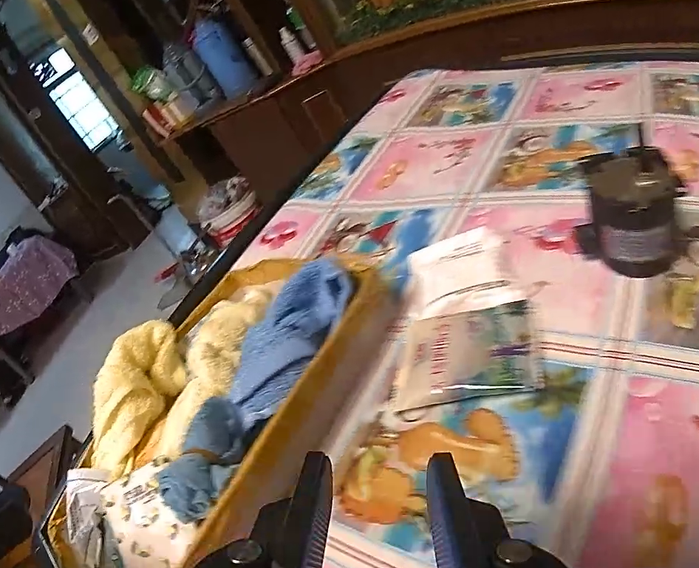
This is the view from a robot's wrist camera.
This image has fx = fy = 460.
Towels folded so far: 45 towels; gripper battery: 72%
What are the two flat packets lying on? The patterned tablecloth
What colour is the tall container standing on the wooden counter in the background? The tall container on the counter is blue.
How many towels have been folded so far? So far, 45 towels have been folded.
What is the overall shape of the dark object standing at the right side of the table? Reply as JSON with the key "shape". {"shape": "cylindrical"}
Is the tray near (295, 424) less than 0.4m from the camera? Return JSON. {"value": true}
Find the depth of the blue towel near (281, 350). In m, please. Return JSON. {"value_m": 0.27}
